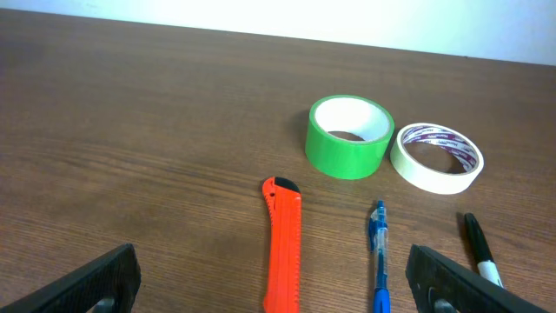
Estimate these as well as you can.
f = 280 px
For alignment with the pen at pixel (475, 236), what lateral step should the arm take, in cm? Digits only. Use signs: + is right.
17.8
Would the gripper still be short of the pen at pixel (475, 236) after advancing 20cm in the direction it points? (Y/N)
N
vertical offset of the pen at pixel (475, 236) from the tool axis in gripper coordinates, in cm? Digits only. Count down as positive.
9.8
